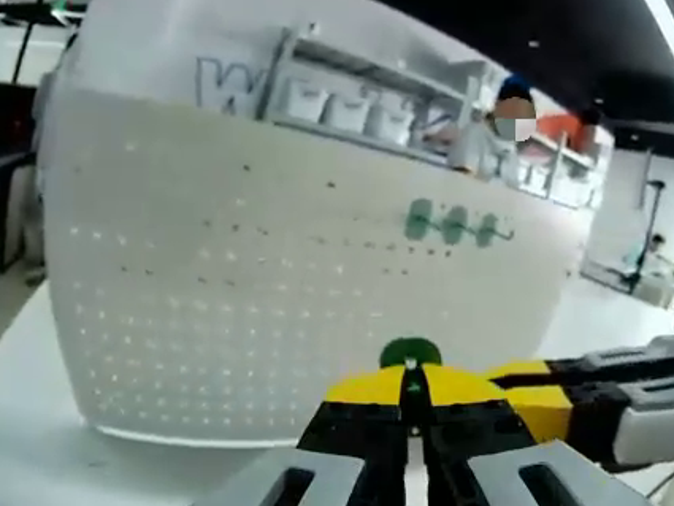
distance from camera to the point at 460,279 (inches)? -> Around 15 inches
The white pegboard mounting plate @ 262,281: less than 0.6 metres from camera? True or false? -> True
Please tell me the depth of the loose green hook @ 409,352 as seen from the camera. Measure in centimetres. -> Around 12 centimetres
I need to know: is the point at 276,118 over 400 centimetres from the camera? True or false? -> False
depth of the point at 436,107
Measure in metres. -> Around 2.92 metres
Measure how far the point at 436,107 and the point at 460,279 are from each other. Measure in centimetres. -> Around 301 centimetres
